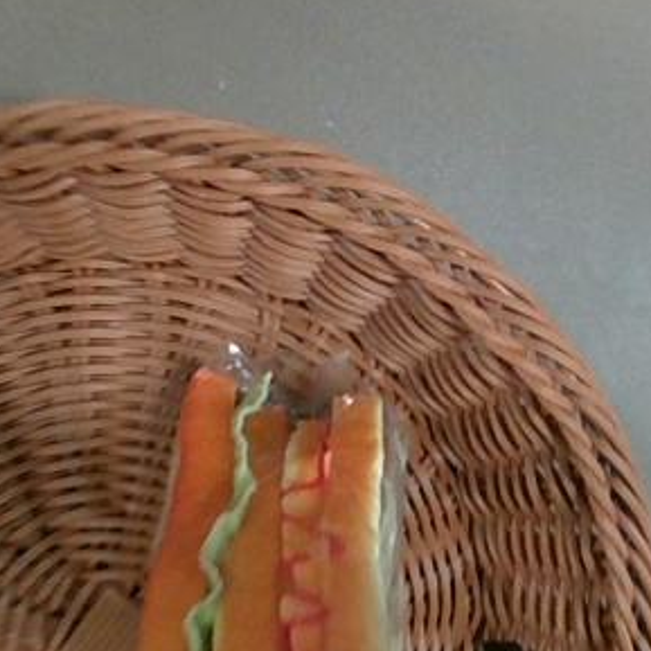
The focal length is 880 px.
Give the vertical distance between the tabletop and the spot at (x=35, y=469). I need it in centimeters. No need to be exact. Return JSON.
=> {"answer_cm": 2}
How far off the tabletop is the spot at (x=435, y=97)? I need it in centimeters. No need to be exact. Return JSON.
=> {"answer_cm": 0}
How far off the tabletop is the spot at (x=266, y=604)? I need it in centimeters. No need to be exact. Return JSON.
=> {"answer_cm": 8}
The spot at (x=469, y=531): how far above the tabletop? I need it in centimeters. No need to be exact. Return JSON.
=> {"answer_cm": 2}
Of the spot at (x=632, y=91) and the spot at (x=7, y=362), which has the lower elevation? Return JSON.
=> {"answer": "spot at (x=632, y=91)"}
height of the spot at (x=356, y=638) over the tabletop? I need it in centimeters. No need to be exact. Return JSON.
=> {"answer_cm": 9}
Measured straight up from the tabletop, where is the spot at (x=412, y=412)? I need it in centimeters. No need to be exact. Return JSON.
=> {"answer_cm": 2}
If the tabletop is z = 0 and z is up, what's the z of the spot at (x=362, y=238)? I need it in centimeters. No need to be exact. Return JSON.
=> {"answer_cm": 5}
